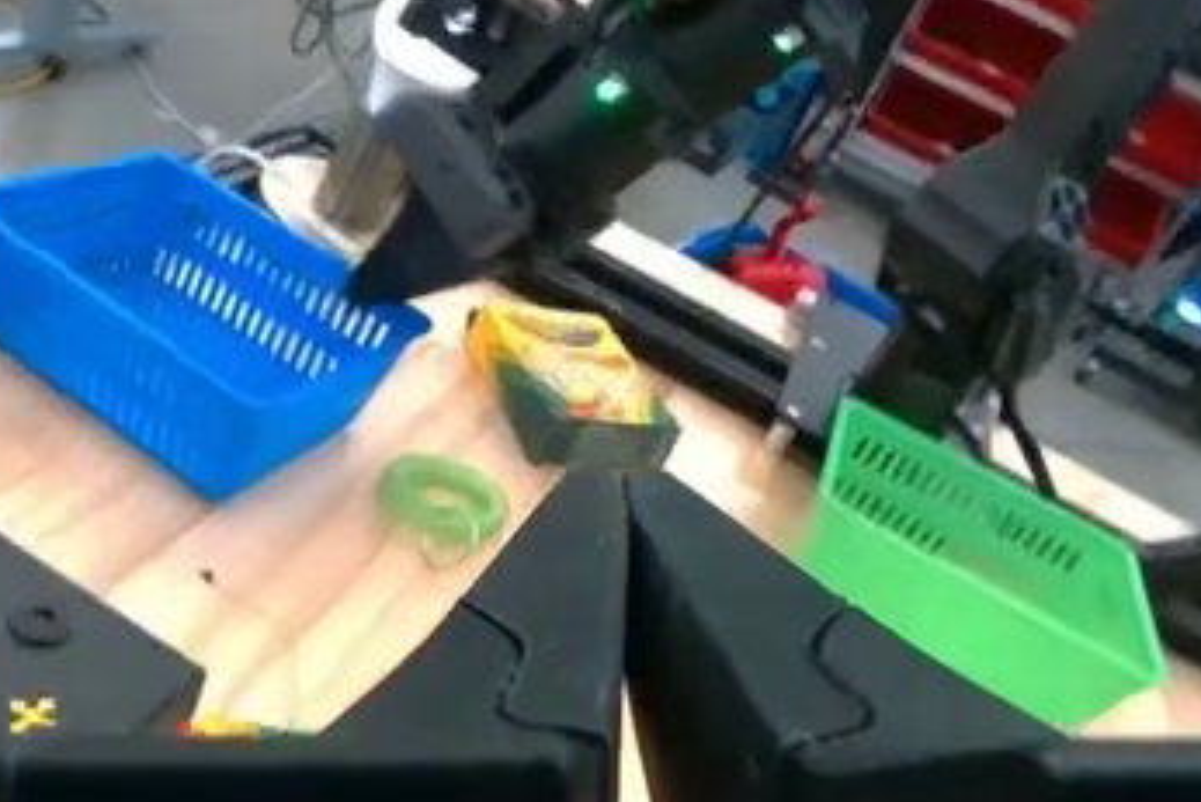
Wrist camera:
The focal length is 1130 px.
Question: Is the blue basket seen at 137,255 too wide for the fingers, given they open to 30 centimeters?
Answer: No.

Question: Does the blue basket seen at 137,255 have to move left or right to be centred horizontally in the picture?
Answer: Right.

